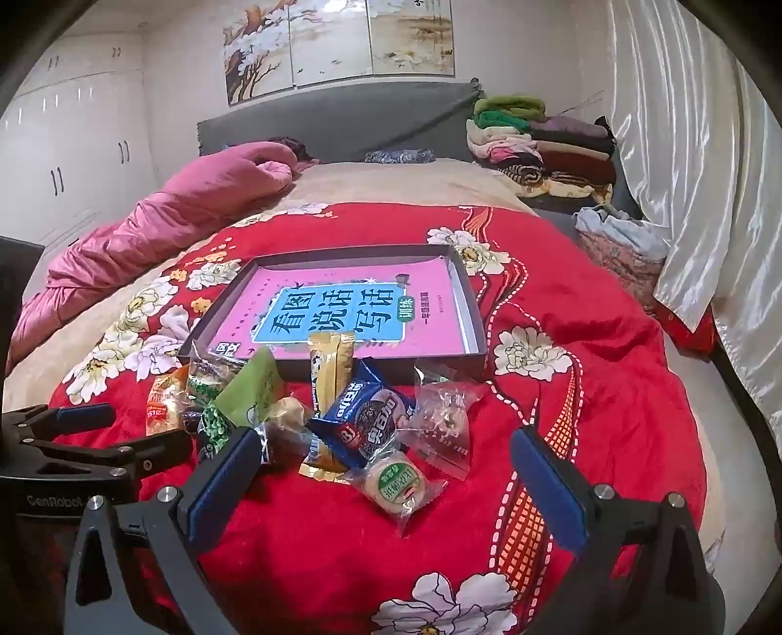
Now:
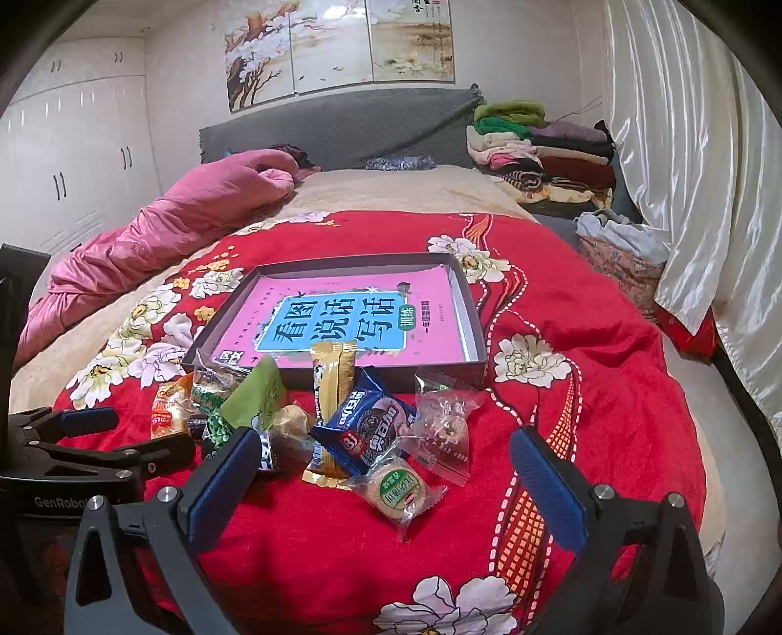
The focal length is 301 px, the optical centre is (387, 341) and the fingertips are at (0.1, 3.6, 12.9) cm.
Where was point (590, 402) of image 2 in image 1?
[591, 396]
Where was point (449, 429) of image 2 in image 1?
[449, 422]
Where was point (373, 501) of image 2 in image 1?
[372, 495]
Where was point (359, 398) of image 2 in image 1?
[358, 390]
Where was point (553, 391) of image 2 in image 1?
[554, 384]
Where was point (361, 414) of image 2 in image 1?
[360, 406]
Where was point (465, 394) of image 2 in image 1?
[465, 387]
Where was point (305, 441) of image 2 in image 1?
[302, 434]
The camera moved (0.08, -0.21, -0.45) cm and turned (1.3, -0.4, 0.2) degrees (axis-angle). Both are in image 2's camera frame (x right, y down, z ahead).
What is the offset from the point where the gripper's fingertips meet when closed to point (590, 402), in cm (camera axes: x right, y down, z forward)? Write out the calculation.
Match in image 1: (591, 396)
Lens distortion: too large to triangulate
Depth: about 21.9 cm
Right of the camera: about 18.0 cm
Down from the camera: about 5.4 cm
Offset = (right, down, depth) - fingertips = (18.0, 5.4, 21.9) - (0.1, 3.6, 12.9) = (17.9, 1.8, 9.0) cm
Between the fingers? no
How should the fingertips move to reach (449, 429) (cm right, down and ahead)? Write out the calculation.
Match in image 1: (449, 422)
Lens distortion: small
With the camera's turn undone = (449, 422) rotated by (-1.3, 0.4, -0.2) degrees = (452, 429)
Shift in x = 452 - 449 = 3 px, too small to triangulate
Depth: about 19.1 cm
Right of the camera: about 4.1 cm
Down from the camera: about 5.9 cm
Offset = (right, down, depth) - fingertips = (4.1, 5.9, 19.1) - (0.1, 3.6, 12.9) = (4.0, 2.3, 6.2) cm
Between the fingers? no
